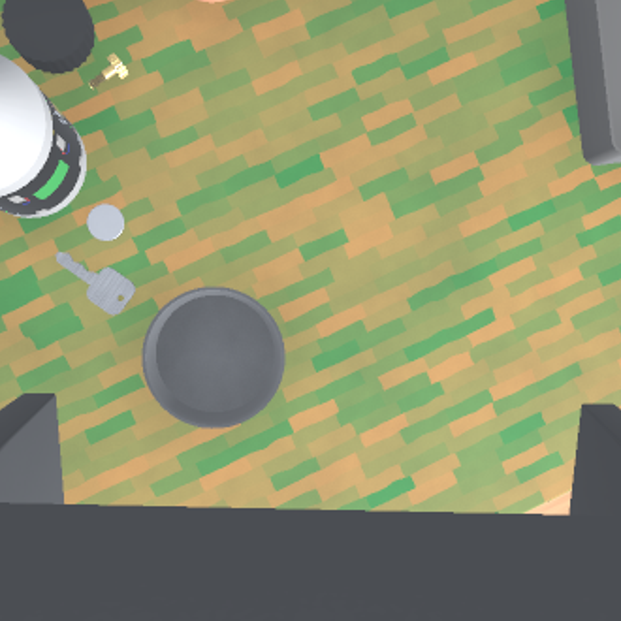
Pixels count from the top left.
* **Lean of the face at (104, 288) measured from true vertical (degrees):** 90 deg
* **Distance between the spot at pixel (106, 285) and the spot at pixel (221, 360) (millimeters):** 84 millimeters
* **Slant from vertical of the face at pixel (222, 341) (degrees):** 90 deg
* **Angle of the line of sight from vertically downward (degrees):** 6 deg
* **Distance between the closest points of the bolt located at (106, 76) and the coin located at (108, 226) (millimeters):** 67 millimeters
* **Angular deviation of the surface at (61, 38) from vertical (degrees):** 90 deg
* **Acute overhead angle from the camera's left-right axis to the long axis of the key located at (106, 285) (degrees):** 36 deg
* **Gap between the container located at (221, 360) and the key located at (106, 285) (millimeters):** 23 millimeters
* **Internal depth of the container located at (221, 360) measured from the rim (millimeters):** 34 millimeters
